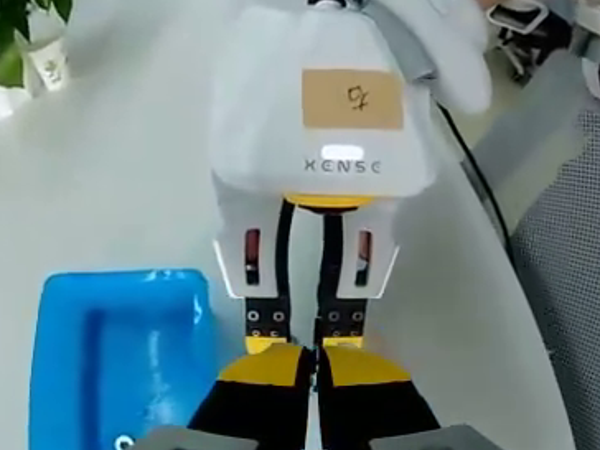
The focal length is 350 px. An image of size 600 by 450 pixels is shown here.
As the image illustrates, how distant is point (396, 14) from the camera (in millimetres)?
75

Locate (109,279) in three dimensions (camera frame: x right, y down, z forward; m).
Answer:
(-0.122, 0.037, 0.198)

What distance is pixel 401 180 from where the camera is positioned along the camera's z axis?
0.274 ft

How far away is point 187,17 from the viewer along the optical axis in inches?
21.62

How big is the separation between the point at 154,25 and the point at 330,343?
63.6 centimetres

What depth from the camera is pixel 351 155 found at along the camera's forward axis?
0.080 metres

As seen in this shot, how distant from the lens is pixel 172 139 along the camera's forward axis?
0.348m

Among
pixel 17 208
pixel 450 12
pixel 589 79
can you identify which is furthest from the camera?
pixel 17 208

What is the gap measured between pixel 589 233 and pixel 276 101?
0.926 ft

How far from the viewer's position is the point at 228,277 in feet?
0.529

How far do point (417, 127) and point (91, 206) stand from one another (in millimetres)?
315

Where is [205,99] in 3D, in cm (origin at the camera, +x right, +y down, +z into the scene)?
(-11.5, -14.9, 38.8)

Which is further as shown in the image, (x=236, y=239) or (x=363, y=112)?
(x=236, y=239)

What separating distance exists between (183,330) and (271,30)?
0.207 m

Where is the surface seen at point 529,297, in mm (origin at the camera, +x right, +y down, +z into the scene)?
(212, 73, 269)

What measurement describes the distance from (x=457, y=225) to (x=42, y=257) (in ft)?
1.248

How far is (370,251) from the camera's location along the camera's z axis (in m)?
0.161

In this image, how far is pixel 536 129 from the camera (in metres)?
0.257

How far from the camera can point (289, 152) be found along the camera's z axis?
0.081 m

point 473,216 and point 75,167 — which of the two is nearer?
point 473,216

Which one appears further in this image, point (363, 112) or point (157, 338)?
point (157, 338)

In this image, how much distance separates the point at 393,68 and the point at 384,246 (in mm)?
98

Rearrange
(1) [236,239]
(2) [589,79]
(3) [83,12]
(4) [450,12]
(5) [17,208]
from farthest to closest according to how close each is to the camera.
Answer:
(3) [83,12]
(5) [17,208]
(2) [589,79]
(1) [236,239]
(4) [450,12]
